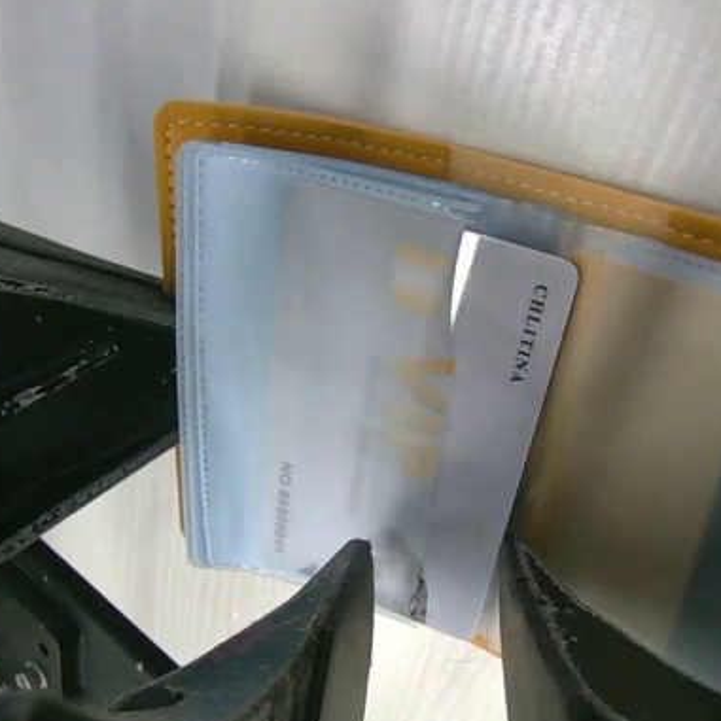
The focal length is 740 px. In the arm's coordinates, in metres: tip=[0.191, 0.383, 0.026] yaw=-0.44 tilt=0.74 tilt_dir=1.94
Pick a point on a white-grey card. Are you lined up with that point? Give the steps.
White-grey card: pixel (494, 428)
Where the gripper would land, going straight down: (448, 545)
Error right in the picture ≈ 0.010 m
Error up in the picture ≈ 0.027 m
Picture right, in the arm's axes = (cos(yaw), sin(yaw)) = (cos(-0.44), sin(-0.44)) = (0.905, -0.426)
Picture up, in the arm's axes = (-sin(yaw), cos(yaw)) = (0.426, 0.905)
Move = error right * picture right + error up * picture up = 0.010 * (0.905, -0.426) + 0.027 * (0.426, 0.905) = (0.021, 0.020) m
Goal = tip + move = (0.191, 0.383) + (0.021, 0.020) = (0.212, 0.403) m
Length of the move = sqrt(0.021^2 + 0.020^2) = 0.029 m
Lined up (within 0.02 m)? 0.029 >= 0.02, so no
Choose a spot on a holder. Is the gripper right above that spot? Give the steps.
Holder: pixel (608, 201)
Where the gripper would land, going straight down: (448, 545)
Error right in the picture ≈ 0.026 m
Error up in the picture ≈ 0.067 m
Picture right, in the arm's axes = (cos(yaw), sin(yaw)) = (cos(-0.44), sin(-0.44)) = (0.905, -0.426)
Picture up, in the arm's axes = (-sin(yaw), cos(yaw)) = (0.426, 0.905)
Move = error right * picture right + error up * picture up = 0.026 * (0.905, -0.426) + 0.067 * (0.426, 0.905) = (0.052, 0.050) m
Goal = tip + move = (0.191, 0.383) + (0.052, 0.050) = (0.243, 0.433) m
Length of the move = sqrt(0.052^2 + 0.050^2) = 0.072 m
Lined up (within 0.02 m)? 0.072 >= 0.02, so no
